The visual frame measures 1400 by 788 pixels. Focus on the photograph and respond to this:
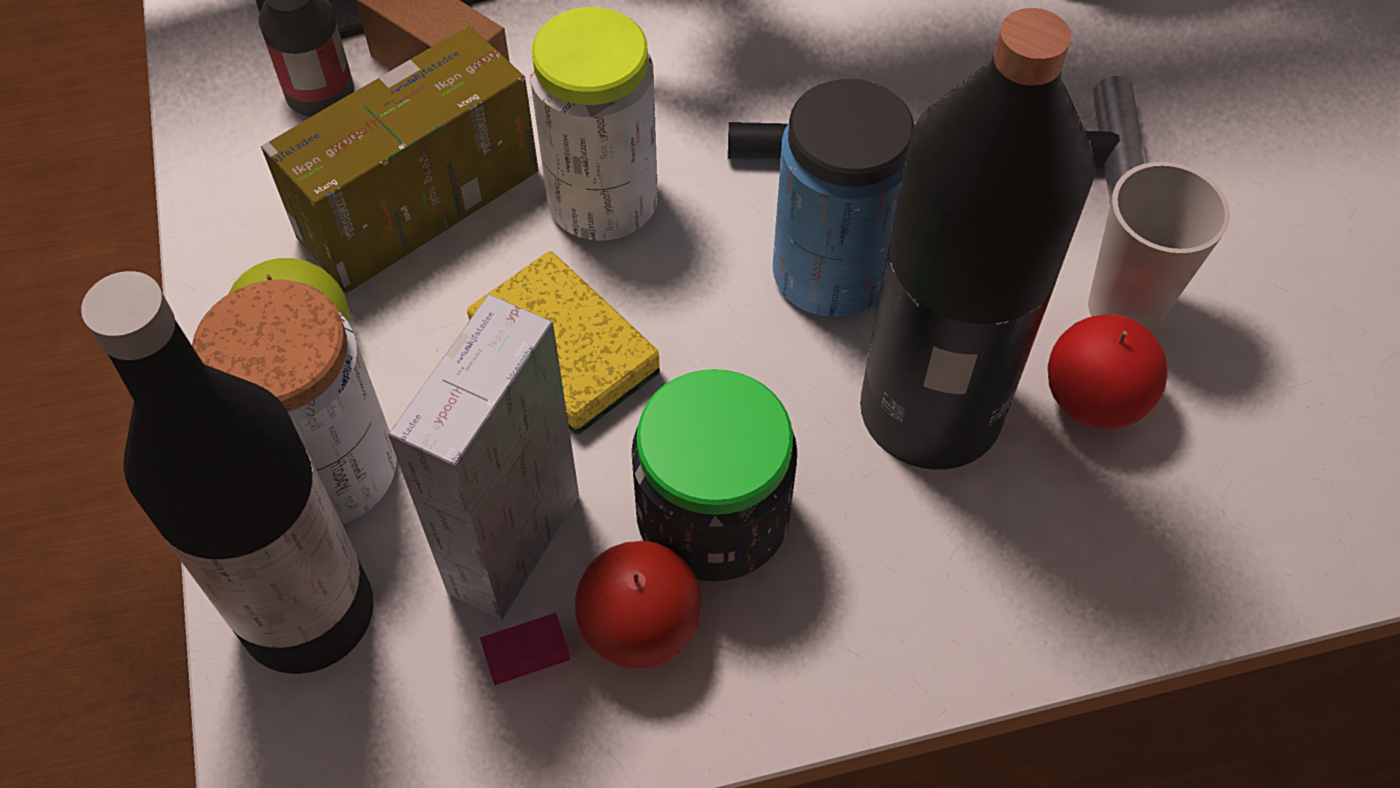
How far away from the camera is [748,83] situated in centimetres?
101.0

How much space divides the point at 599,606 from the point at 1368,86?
67.6 centimetres

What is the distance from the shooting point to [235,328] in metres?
0.730

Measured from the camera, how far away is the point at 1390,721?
4.784ft

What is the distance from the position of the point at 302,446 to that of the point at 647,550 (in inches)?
7.57

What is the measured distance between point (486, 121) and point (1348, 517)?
1.875 feet

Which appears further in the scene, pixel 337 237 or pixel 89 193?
pixel 89 193

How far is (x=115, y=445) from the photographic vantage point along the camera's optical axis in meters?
1.622

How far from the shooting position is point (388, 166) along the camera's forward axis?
859mm

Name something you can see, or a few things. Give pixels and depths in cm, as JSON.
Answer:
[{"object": "jar", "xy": [839, 195], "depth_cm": 79.9}]

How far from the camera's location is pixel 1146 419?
868 millimetres

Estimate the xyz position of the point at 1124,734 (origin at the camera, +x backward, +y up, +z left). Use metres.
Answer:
(-1.450, -0.347, -0.432)

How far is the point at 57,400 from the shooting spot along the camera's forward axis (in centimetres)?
165.2

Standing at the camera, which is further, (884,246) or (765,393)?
(884,246)

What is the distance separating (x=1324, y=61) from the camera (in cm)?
102.3

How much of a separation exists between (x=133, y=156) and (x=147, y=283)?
1.420 meters

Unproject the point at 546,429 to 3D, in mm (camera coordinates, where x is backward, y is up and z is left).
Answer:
(-737, -18, 79)

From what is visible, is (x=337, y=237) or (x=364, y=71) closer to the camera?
(x=337, y=237)
